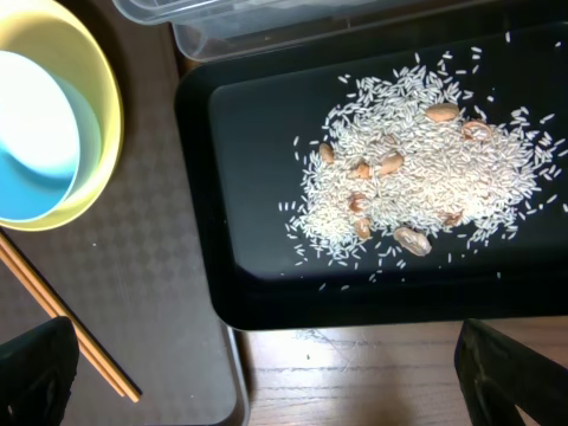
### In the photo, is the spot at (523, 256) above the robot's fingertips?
yes

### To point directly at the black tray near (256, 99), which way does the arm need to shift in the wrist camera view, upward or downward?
up

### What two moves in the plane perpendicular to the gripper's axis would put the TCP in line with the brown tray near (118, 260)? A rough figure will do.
left 5 inches, down 4 inches

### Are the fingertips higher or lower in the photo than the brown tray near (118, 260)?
lower

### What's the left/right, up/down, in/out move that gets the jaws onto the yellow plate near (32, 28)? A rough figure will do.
left 7 inches, up 3 inches, forward 10 inches

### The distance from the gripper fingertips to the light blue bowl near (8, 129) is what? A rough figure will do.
13 inches

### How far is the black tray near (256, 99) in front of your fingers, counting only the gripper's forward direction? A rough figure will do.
9 inches

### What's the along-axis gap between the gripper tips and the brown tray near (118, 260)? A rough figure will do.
8 inches

